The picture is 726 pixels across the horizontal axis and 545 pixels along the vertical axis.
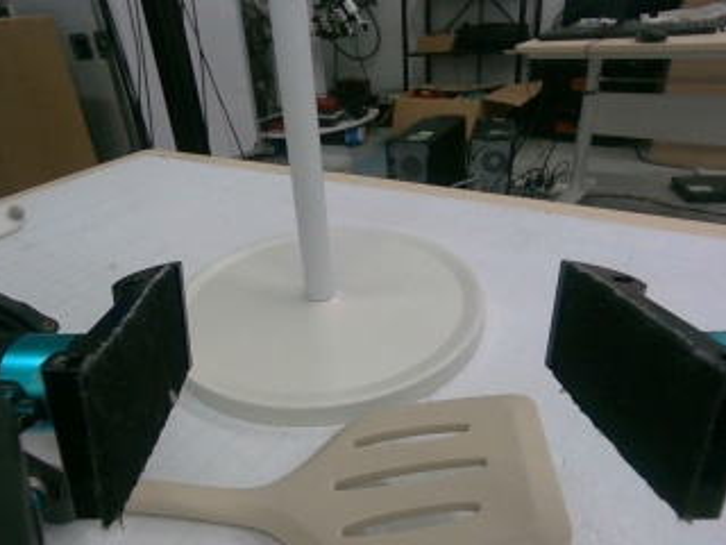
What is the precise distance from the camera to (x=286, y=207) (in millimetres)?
495

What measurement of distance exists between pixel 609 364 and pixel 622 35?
1.63m

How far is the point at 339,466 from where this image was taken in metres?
0.19

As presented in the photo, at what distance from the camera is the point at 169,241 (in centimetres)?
44.7

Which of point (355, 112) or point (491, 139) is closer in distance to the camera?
point (491, 139)

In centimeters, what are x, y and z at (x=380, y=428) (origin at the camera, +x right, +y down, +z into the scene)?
(0.7, 6.4, 20.4)

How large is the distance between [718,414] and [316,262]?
251 millimetres

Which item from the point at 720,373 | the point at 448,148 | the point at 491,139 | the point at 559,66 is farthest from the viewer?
the point at 559,66

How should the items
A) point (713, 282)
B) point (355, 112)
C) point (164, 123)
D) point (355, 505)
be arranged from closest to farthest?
point (355, 505) → point (713, 282) → point (164, 123) → point (355, 112)

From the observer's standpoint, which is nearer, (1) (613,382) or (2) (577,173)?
(1) (613,382)

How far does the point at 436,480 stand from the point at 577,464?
0.08m

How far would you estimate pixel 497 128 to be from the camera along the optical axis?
1.90m

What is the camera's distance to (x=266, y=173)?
0.60 meters

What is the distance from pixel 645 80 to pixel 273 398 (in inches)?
106.39

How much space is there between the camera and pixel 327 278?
31.3 cm

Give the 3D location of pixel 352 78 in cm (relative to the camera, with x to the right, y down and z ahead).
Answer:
(-8.0, -142.0, 361.0)

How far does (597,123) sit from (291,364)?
1.81m

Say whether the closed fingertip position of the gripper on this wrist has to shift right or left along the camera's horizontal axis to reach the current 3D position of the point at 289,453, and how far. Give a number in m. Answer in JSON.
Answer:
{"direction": "left", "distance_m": 0.033}

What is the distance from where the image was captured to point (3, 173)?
169.3cm

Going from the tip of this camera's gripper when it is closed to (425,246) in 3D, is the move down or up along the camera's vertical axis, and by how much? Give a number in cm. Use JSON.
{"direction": "up", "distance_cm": 2.6}

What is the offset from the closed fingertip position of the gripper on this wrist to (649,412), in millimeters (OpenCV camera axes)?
(45, 15, -34)

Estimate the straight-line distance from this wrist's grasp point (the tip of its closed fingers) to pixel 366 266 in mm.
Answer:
242

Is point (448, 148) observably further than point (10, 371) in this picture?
Yes

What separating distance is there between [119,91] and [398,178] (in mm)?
1306

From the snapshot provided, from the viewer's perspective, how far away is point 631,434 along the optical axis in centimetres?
8.3

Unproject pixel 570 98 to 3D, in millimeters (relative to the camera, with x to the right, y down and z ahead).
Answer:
(1119, -943, 2778)

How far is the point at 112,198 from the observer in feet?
1.86
